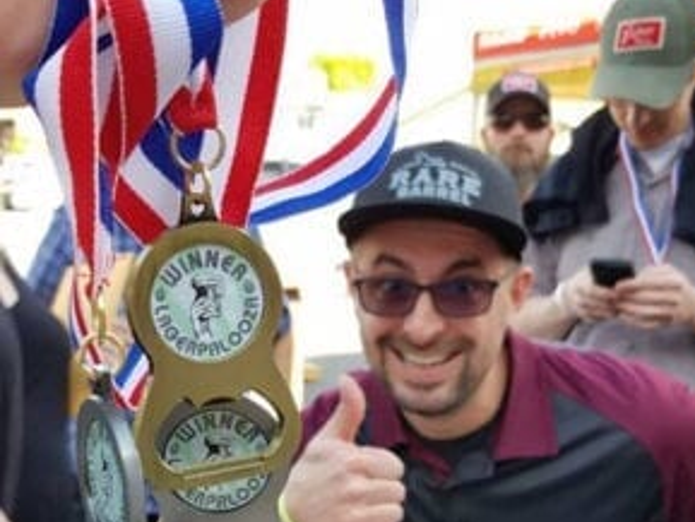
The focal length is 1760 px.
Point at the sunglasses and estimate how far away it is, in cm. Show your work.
Location: (441, 294)
Endpoints: (357, 292), (491, 294)
Size in pixels = sqrt((491 - 357)^2 + (294 - 292)^2) = 134 px
Actual size: about 14.7 cm
Depth = focal length * actual size / size in pixels = 1760 * 14.7 / 134 = 193.1 cm
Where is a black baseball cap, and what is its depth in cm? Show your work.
Location: (441, 193)
Endpoints: (357, 193), (518, 198)
Size in pixels = sqrt((518 - 357)^2 + (198 - 193)^2) = 161 px
Actual size: about 17.6 cm
Depth = focal length * actual size / size in pixels = 1760 * 17.6 / 161 = 192.4 cm
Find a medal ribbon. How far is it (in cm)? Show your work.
Location: (643, 210)
Endpoints: (621, 133), (662, 261)
Size in pixels = sqrt((662 - 621)^2 + (261 - 133)^2) = 134 px
Actual size: about 18.0 cm
Depth = focal length * actual size / size in pixels = 1760 * 18.0 / 134 = 236.4 cm
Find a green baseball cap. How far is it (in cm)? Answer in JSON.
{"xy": [650, 42], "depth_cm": 236.3}
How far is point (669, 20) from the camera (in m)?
2.376
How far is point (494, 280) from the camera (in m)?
1.939
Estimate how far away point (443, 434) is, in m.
1.968
